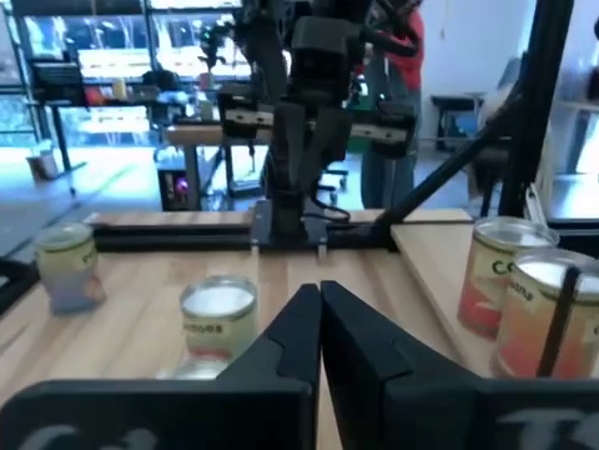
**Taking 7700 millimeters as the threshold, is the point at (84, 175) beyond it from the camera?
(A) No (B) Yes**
A

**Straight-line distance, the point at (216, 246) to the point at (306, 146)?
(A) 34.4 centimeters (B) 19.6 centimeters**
A

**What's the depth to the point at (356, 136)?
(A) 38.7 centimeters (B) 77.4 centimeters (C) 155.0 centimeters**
A

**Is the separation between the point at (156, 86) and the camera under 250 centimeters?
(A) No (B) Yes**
A

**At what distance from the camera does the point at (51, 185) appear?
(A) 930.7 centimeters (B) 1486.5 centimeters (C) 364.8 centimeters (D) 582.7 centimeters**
C

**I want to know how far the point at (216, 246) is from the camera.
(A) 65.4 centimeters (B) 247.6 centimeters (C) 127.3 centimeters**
A

